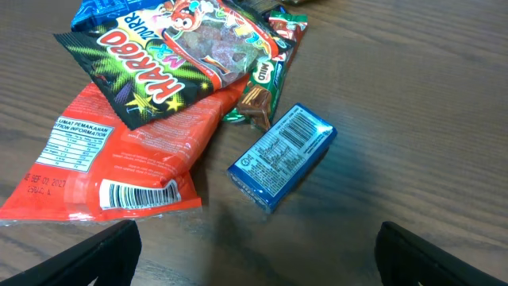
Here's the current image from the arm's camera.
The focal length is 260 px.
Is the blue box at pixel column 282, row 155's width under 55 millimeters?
Yes.
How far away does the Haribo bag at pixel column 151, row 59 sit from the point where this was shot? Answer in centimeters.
It's about 19.7 centimeters away.
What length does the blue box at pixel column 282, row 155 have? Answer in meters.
Roughly 0.077 meters.
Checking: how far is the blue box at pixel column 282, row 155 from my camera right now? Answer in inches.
Its depth is about 6.9 inches.
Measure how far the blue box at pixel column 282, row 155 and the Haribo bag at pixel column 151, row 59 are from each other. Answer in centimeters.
About 12.5 centimeters apart.
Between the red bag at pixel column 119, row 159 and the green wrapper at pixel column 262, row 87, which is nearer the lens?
Should be the red bag.
